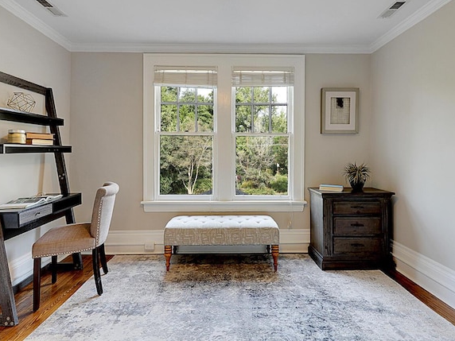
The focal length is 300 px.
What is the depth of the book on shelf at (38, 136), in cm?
282.6
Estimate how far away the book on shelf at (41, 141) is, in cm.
278.9
